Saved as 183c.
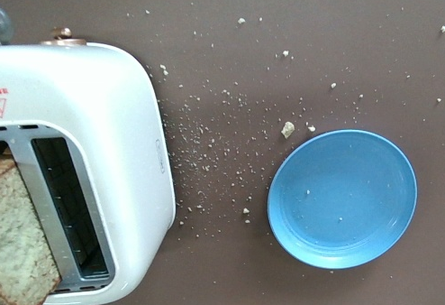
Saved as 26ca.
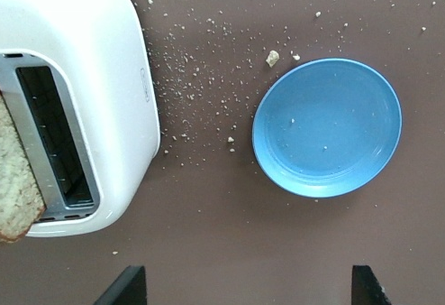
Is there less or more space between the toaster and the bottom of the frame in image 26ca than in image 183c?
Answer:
more
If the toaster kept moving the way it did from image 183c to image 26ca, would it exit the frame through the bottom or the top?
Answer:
the top
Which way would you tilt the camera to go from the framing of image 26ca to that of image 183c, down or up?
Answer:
up
